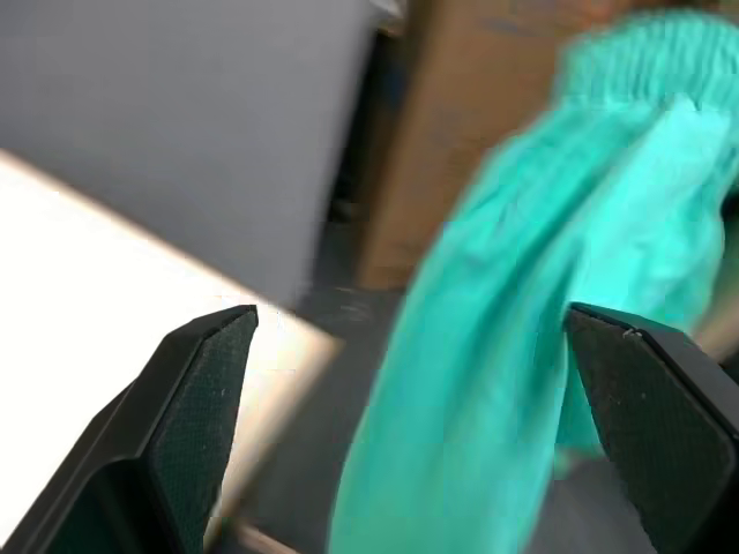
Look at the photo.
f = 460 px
Distance, the spot at pixel column 193, row 439 to the spot at pixel column 129, row 411? (in millimeters) Return JSON.
Answer:
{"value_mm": 11}
What's the depth of the spot at pixel column 664, row 413 in this frame? (in millimeters) Return JSON.
Answer:
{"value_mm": 72}
Work out how far the spot at pixel column 217, row 471 is from the camera's viewpoint. (in millimeters) Return JSON.
Answer:
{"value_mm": 82}
Along the viewing direction, how far away is the spot at pixel column 209, row 379? (in millimeters) Return JSON.
Answer:
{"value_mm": 78}
